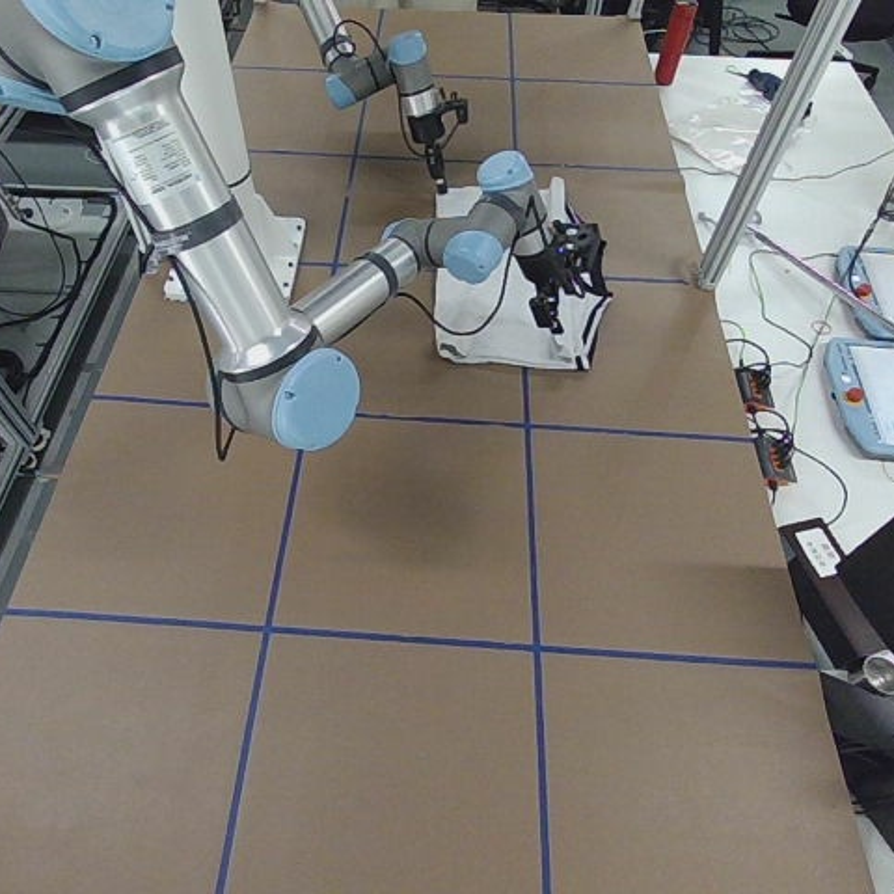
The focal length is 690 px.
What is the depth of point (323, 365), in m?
0.746
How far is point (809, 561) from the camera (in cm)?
112.7
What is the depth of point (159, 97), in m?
0.604
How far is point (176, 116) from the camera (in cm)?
61.8
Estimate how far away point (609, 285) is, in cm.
145.0
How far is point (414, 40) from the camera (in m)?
1.394
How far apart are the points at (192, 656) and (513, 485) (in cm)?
57.2
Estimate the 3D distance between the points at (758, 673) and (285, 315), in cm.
82.8
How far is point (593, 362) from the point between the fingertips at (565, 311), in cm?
14.4
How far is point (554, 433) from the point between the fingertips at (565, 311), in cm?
21.6
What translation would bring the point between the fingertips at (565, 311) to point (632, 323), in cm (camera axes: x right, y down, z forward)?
17.6, -0.8, 16.7
